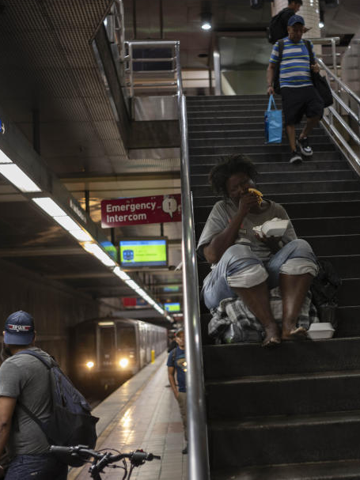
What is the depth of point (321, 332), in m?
3.67
